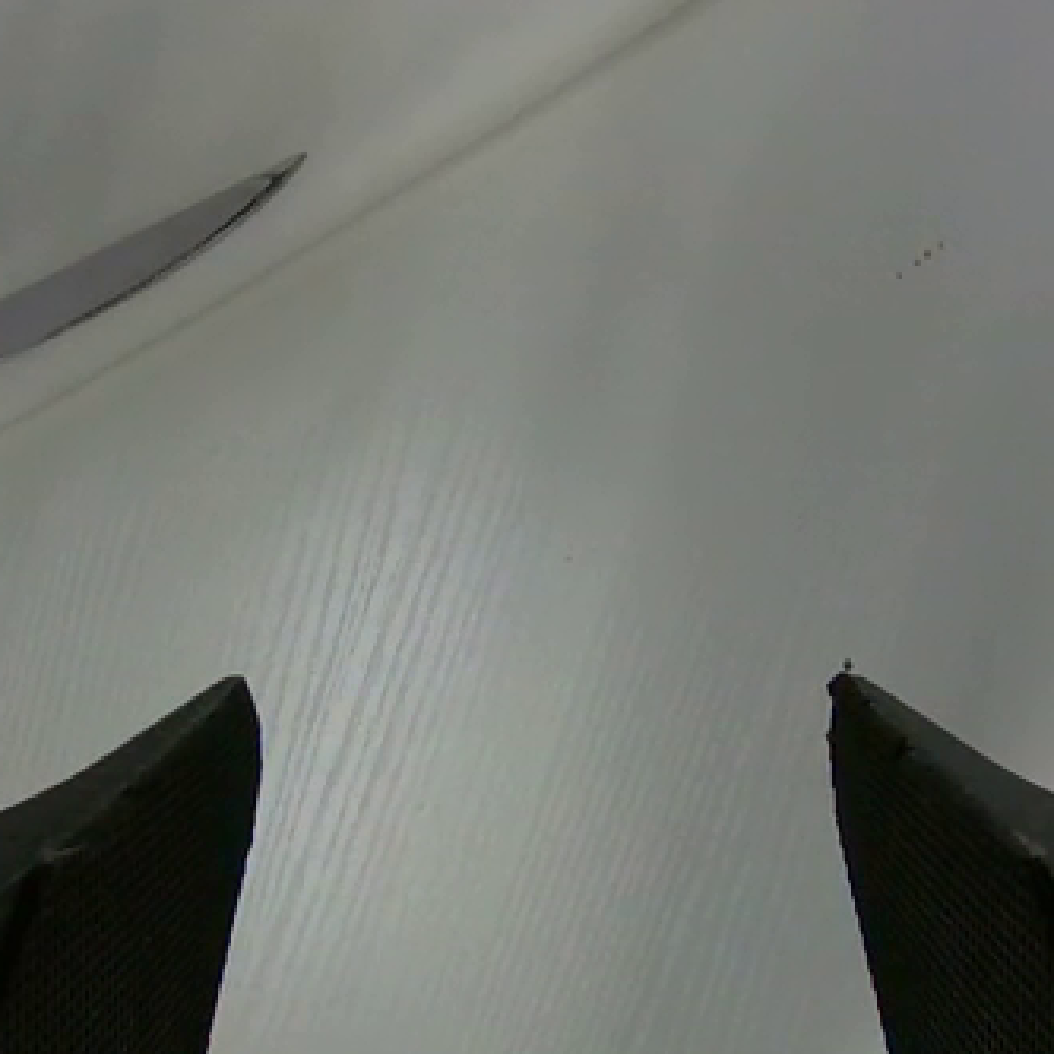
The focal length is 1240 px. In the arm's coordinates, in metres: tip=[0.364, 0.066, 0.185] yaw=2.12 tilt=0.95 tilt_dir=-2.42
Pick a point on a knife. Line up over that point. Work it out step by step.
Knife: pixel (102, 283)
Going straight down, the gripper lands at: (700, 646)
Gap right in the image ≈ -0.173 m
Gap up in the image ≈ 0.106 m
Image right, in the arm's axes = (cos(yaw), sin(yaw)) = (cos(2.12), sin(2.12)) = (-0.522, 0.853)
Image up, in the arm's axes = (-sin(yaw), cos(yaw)) = (-0.853, -0.522)
Move = gap right × image right + gap up × image up = -0.173 × (-0.522, 0.853) + 0.106 × (-0.853, -0.522) = (0.000, -0.203) m
Target = tip + move = (0.364, 0.066) + (0.000, -0.203) = (0.364, -0.137) m
Distance to move = √(0.000² + (-0.203)²) = 0.203 m
Already lined up (within 0.02 m)? 0.203 ≥ 0.02, so no
